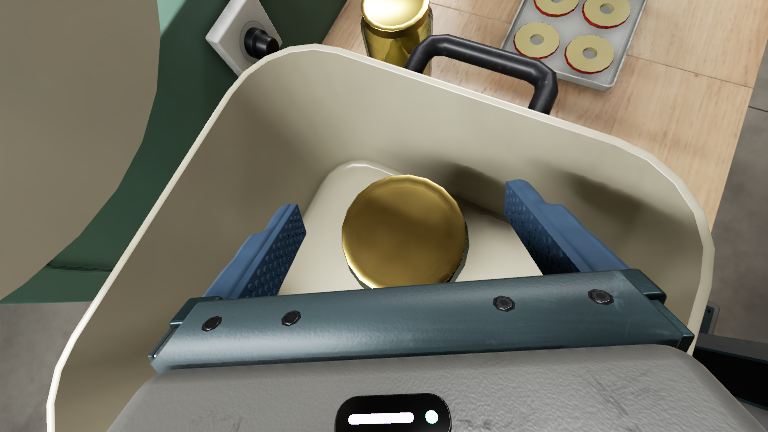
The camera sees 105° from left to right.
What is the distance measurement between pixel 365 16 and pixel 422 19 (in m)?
0.069

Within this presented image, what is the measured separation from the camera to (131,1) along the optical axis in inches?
6.13

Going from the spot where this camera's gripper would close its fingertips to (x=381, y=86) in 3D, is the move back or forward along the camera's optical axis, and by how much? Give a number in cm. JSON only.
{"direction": "forward", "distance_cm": 5.2}

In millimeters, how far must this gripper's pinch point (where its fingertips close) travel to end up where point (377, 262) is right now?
49

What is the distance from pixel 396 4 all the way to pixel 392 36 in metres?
0.040

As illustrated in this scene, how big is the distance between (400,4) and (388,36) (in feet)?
0.133

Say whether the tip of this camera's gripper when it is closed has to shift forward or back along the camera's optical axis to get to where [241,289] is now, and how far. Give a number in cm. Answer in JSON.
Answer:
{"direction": "back", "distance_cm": 5.8}

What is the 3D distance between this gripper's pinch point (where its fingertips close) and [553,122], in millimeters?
102

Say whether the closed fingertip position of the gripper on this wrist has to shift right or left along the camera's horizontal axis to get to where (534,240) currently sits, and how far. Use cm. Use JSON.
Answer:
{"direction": "right", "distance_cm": 5.4}

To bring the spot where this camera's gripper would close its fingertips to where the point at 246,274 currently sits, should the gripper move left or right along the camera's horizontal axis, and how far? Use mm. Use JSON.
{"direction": "left", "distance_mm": 61}

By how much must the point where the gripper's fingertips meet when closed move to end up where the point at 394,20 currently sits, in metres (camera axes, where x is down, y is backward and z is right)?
(-0.227, -0.188, 0.004)

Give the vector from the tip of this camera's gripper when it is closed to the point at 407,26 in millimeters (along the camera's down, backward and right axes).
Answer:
(-217, -184, 19)

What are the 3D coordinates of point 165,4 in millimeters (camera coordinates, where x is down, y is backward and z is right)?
(-228, -321, -236)

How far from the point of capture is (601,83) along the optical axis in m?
0.451

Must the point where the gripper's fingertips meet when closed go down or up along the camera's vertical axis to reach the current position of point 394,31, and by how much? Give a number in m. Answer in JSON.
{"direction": "up", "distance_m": 0.212}

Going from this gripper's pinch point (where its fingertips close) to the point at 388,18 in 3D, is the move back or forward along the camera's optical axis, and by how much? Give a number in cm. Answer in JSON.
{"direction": "forward", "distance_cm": 19.0}

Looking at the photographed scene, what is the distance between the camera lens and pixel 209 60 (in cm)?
37.2

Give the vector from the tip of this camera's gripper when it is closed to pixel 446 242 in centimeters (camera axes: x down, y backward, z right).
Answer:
(2.1, -2.9, 3.2)

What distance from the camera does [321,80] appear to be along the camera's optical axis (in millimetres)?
237

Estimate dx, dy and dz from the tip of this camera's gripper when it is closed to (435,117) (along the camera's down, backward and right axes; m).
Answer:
(-0.069, -0.058, 0.029)
